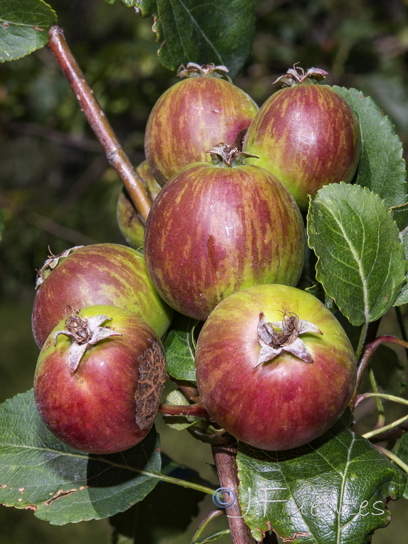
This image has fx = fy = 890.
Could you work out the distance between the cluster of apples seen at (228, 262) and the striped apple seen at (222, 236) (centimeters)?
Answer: About 0.8 cm.
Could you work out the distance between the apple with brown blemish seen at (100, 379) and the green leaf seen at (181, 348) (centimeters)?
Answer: About 5.9 cm.
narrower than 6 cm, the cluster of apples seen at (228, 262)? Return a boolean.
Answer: False
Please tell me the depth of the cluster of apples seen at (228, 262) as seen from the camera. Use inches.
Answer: About 10.8 in.
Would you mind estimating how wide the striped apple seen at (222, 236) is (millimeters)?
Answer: About 50 mm.
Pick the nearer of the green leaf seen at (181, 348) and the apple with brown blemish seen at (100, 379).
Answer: The apple with brown blemish.
